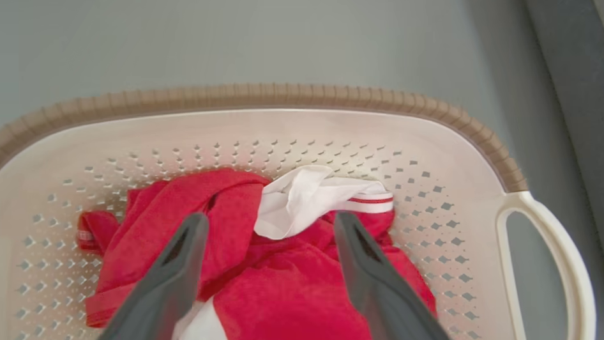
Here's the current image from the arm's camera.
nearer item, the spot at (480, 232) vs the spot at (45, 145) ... the spot at (45, 145)
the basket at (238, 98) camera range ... 173 mm
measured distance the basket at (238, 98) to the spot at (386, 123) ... 94 mm
